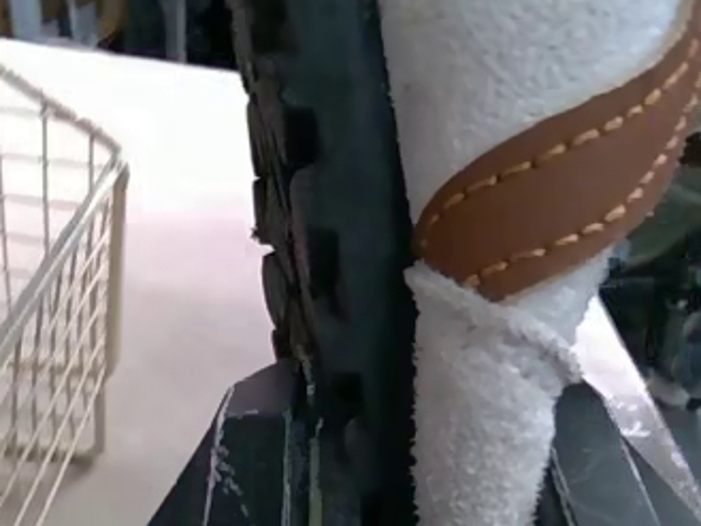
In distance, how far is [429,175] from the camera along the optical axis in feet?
0.219

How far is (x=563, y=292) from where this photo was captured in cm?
6.3

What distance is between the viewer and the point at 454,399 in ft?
0.208

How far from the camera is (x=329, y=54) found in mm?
69

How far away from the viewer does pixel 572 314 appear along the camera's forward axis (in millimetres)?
65

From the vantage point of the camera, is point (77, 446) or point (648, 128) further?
point (77, 446)

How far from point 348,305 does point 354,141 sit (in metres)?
0.014

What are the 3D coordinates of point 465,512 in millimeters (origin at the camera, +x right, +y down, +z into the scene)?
(9, 19, 62)

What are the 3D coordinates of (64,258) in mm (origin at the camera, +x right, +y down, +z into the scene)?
(-68, -1, 198)

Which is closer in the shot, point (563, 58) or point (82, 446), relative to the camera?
point (563, 58)

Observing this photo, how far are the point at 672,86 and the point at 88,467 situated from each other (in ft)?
0.811

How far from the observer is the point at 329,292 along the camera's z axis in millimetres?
71

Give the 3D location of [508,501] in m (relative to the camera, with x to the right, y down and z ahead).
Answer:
(0.012, 0.018, 0.062)

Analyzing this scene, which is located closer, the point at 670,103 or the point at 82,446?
the point at 670,103

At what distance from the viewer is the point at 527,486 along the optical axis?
2.45 inches

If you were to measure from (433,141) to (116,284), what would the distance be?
19.2 centimetres

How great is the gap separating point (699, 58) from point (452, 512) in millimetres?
39

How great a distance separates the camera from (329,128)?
2.75 inches

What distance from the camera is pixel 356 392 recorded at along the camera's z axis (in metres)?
0.071
